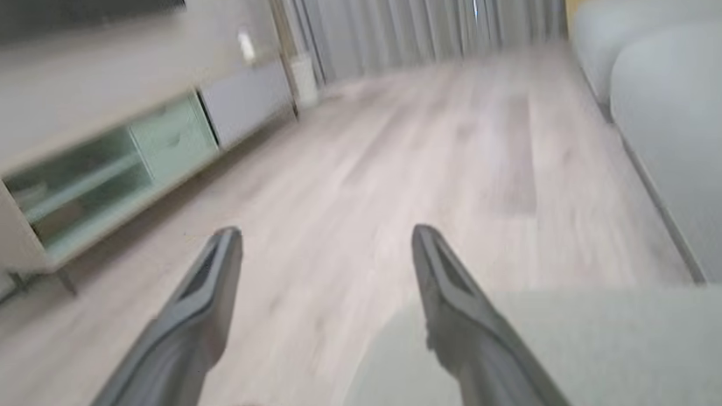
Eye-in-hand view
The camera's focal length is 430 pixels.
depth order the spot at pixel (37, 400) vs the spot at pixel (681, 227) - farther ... The spot at pixel (37, 400)
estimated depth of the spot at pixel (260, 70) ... 2.57 m
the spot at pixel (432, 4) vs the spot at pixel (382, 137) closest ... The spot at pixel (382, 137)
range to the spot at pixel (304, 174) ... 1.99 m
